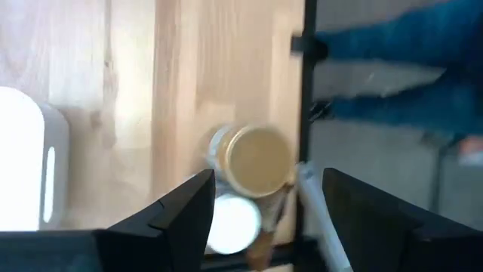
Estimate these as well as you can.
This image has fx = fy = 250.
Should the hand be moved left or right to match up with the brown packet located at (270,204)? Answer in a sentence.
The side of the gripper that the brown packet located at (270,204) is on is the right.

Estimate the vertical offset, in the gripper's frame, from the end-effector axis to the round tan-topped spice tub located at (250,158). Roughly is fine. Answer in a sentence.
The up/down move of the end effector in its own frame that lines it up with the round tan-topped spice tub located at (250,158) is 2 cm down.

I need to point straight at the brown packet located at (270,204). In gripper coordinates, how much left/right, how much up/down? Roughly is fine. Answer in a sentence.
In the tool frame, pointing the fingers straight at the brown packet located at (270,204) calls for a shift of 1 cm right and 6 cm down.

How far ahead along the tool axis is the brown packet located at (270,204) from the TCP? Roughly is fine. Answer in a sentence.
Along the tool axis, the brown packet located at (270,204) sits beyond the tool tip by 7 cm.

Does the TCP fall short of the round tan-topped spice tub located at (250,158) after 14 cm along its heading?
Nope

